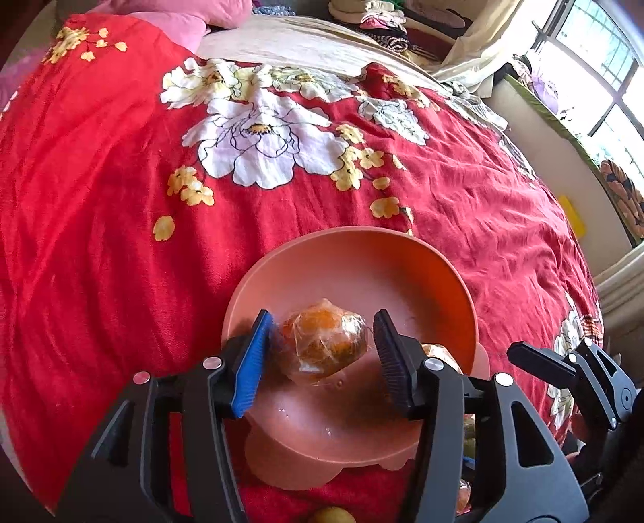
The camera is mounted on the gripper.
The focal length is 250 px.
Q1. I want to know how far pixel 229,353 is from the camera.
A1. 83 millimetres

Q2. how far away is pixel 488,156 from pixel 278,81
A2. 368 millimetres

Q3. Which of these is closer to the viewer: pixel 488,156 or pixel 497,370?
A3. pixel 497,370

Q4. Now find how far pixel 430,272 is from pixel 381,304.
A4. 42 millimetres

Q5. How far are pixel 497,370 and pixel 438,160 from each other?
A5. 217 millimetres

